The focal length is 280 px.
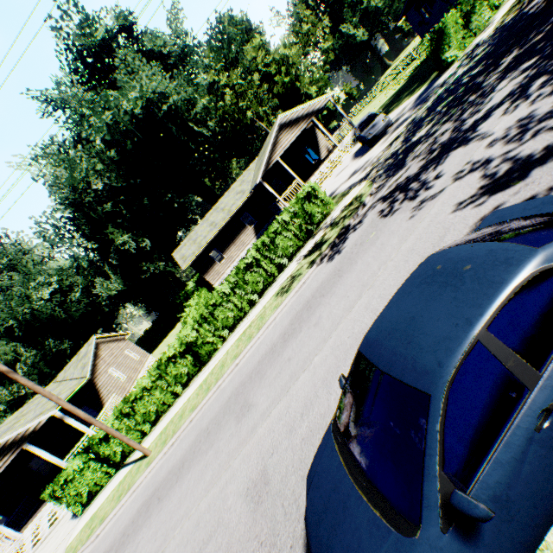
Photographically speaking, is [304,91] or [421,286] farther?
[304,91]

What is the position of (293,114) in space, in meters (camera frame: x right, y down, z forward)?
(1.50, -14.40, 24.58)

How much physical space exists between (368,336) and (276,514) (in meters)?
3.71

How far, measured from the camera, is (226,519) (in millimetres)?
5531

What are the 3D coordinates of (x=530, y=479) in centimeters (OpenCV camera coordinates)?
(184, 148, 201)

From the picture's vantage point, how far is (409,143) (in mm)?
12836

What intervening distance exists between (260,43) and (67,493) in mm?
57475

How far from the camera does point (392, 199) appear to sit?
10.0m

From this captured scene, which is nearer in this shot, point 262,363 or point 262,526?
point 262,526

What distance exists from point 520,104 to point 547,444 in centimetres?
926

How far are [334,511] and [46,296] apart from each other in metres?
59.7

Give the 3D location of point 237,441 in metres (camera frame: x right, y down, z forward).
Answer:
(-1.02, 4.29, 7.20)

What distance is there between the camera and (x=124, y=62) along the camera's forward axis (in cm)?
3700

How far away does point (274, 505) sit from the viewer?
4.86 m

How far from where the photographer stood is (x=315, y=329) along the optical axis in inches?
312

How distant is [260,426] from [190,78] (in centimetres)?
5608

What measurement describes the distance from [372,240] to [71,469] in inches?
683

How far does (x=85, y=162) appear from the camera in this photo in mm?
38000

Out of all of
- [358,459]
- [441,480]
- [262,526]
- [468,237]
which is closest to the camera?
[441,480]

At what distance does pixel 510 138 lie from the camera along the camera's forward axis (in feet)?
22.2

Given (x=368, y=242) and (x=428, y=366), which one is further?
(x=368, y=242)

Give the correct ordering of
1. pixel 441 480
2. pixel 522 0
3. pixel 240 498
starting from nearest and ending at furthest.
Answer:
pixel 441 480, pixel 240 498, pixel 522 0

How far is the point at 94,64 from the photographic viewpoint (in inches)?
1581
